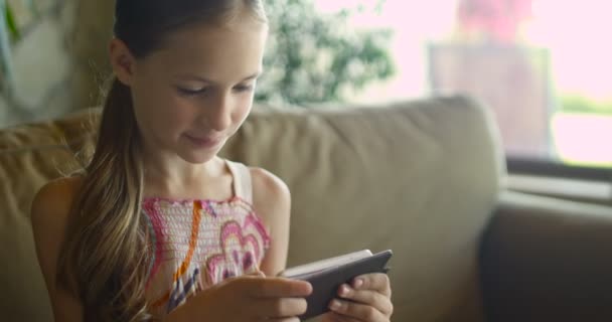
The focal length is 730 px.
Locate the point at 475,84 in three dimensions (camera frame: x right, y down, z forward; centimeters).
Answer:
(63, -29, 271)

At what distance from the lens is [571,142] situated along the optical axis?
8.31 ft

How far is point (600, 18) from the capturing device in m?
2.37

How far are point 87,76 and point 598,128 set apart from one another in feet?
5.78

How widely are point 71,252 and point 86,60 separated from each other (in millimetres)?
1603

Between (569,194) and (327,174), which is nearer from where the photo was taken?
(327,174)

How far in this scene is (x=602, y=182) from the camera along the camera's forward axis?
238 centimetres

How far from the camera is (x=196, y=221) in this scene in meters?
1.16

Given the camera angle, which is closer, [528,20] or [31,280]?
[31,280]

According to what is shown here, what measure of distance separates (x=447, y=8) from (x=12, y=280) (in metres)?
1.93

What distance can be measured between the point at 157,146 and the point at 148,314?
0.25 m

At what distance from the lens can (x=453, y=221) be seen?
1.66m

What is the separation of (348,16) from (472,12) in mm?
529

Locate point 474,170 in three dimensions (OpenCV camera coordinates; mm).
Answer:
(393, 22, 1704)

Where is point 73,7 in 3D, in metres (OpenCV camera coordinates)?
(-0.79, -0.52, 2.48)

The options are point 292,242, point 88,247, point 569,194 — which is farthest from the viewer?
point 569,194

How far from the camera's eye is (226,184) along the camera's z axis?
1.24m

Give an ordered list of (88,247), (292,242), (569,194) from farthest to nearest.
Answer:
(569,194) → (292,242) → (88,247)

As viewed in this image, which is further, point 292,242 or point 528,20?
point 528,20

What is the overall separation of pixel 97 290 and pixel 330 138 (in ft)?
2.26

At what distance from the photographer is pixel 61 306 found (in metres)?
1.07

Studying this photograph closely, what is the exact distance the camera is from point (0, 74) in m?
2.23

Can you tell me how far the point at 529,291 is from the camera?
1.64 m
